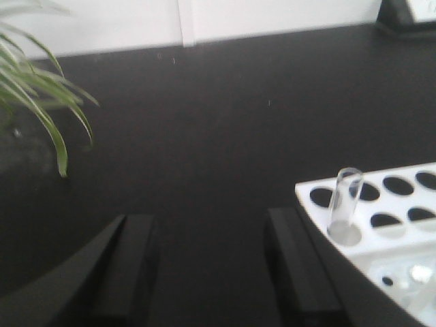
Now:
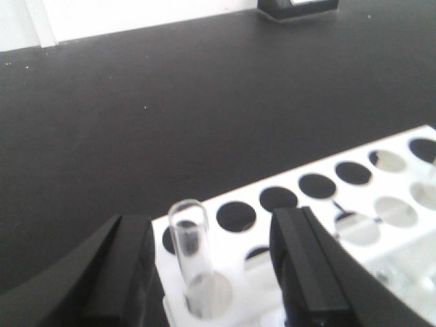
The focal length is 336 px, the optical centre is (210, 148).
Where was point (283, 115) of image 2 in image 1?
[395, 125]
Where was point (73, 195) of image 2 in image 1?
[215, 164]
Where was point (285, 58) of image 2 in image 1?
[401, 74]
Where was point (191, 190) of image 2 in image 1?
[308, 175]
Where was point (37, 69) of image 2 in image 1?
[181, 63]
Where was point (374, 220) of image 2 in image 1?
out of view
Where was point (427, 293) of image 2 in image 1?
out of view
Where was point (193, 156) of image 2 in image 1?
[310, 149]
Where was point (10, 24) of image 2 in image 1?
[163, 25]
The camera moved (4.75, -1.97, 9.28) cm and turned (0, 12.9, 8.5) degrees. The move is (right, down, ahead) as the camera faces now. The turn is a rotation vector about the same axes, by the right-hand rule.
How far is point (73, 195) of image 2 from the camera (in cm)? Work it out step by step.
Match in image 1: (215, 164)
Lens distortion: small
Without the rotation = (215, 164) rotated by (0, -12.9, -8.5) degrees = (141, 169)
Parallax in x = 141 - 73 = 68 px
Pixels from centre = 141 - 210 = -69 px
Depth = (focal length · move right - pixels from centre · move ahead) / parallax = (336 · 4.75 - (-69) · 9.28) / 68 = (1596 - (-640.32)) / 68 = 2236.32 / 68 = 32.9 cm
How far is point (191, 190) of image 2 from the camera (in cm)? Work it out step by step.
Match in image 1: (308, 175)
Lens distortion: small
Without the rotation = (308, 175) rotated by (0, -12.9, -8.5) degrees = (233, 165)
Parallax in x = 233 - 191 = 42 px
Pixels from centre = 233 - 210 = 23 px
Depth = (focal length · move right - pixels from centre · move ahead) / parallax = (336 · 4.75 - 23 · 9.28) / 42 = (1596 - 213.44) / 42 = 1382.56 / 42 = 32.9 cm
